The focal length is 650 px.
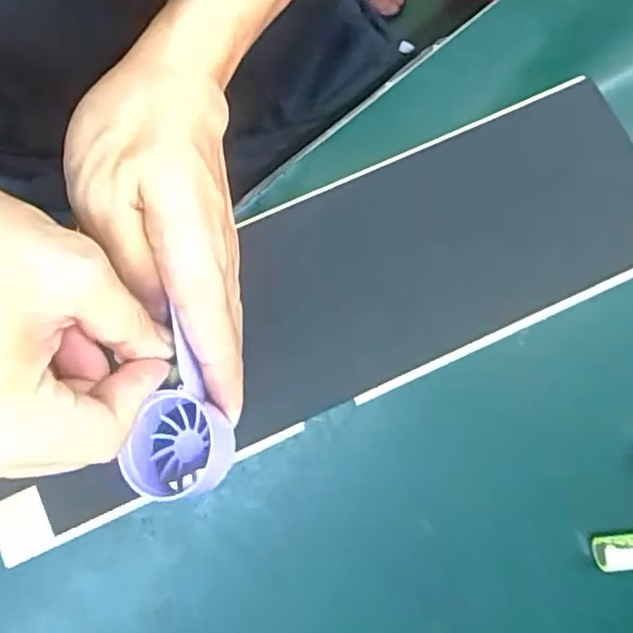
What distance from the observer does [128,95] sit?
0.239 meters

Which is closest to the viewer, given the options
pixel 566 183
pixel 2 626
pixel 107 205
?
pixel 107 205

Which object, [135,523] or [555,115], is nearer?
[135,523]

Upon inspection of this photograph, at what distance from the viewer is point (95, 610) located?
0.327 metres

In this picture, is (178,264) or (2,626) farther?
(2,626)

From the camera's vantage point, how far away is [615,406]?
0.376m

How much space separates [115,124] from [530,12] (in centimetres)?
27.3

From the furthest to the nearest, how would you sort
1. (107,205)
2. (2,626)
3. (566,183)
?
1. (566,183)
2. (2,626)
3. (107,205)

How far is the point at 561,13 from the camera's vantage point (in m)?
0.389

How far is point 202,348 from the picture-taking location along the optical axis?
0.868 feet

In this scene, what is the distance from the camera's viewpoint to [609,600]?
0.359 m

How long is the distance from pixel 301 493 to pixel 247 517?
1.11 inches

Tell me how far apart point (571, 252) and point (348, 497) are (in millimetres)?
170

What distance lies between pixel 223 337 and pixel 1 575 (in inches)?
6.63

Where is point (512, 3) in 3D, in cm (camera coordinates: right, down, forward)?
(11.6, -18.8, 37.9)

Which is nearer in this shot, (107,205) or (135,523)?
(107,205)

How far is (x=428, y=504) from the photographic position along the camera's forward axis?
35.3cm

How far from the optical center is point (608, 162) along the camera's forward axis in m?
0.364

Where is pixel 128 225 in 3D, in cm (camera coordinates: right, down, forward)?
(-7.3, -3.6, 24.3)

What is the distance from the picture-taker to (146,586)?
33.1 centimetres

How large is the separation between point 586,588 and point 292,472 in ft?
0.489

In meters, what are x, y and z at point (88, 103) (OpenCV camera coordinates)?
(-0.090, -0.084, 0.238)

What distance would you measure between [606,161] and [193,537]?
11.38 inches
